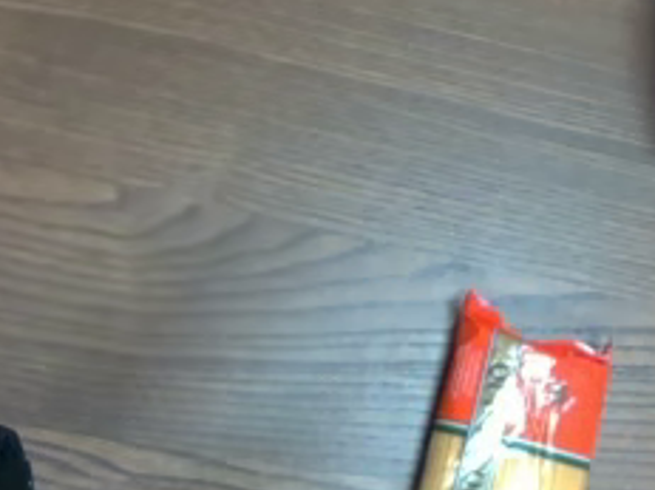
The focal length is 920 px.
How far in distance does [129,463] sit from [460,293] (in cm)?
18.4

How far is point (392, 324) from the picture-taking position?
19.68 inches

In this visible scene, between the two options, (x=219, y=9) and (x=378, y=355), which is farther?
(x=219, y=9)

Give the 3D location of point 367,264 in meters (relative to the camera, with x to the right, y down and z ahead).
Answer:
(0.023, 0.010, 0.506)

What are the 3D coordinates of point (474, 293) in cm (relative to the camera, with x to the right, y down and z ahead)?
(8.0, 2.6, 49.1)

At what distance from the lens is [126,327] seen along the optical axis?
1.613ft

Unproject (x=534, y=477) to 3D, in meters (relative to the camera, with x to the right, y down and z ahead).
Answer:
(0.103, 0.114, 0.454)

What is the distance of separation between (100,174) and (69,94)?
4.7 cm

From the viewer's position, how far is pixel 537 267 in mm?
512

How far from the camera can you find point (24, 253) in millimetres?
496

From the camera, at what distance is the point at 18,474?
0.344 ft

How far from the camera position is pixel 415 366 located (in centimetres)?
49.6

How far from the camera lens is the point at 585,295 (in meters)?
0.510

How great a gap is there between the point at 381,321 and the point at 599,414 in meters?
0.125

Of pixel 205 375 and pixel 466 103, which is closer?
pixel 205 375

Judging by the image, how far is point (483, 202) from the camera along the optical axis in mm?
517

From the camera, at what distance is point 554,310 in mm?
507

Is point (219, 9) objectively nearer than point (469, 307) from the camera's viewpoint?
No

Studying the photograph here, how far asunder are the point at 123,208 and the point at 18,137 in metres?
0.064

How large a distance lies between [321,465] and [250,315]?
8.4 cm

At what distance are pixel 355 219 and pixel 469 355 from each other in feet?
0.319
